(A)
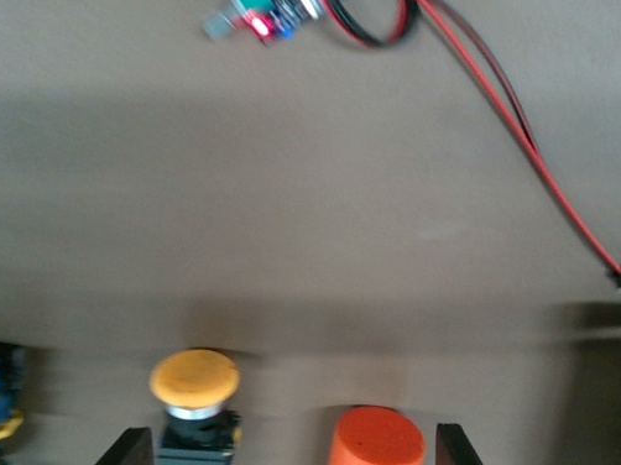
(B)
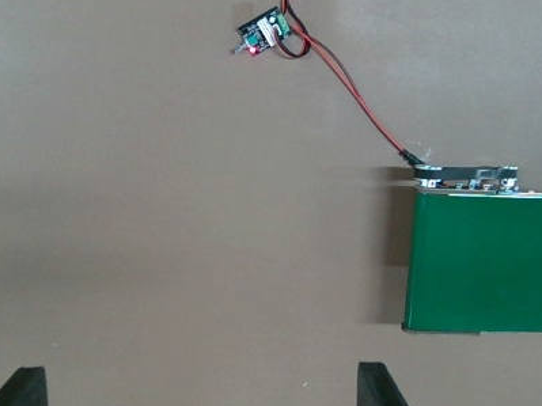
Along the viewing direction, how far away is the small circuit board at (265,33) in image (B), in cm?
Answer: About 56.1 cm
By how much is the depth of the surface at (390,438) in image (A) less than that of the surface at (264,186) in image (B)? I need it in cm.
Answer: 37.0 cm
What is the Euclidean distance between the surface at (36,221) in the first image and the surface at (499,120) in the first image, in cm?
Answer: About 21.3 cm
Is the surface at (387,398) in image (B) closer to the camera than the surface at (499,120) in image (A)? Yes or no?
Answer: Yes
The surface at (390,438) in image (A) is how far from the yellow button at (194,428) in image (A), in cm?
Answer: About 9.6 cm
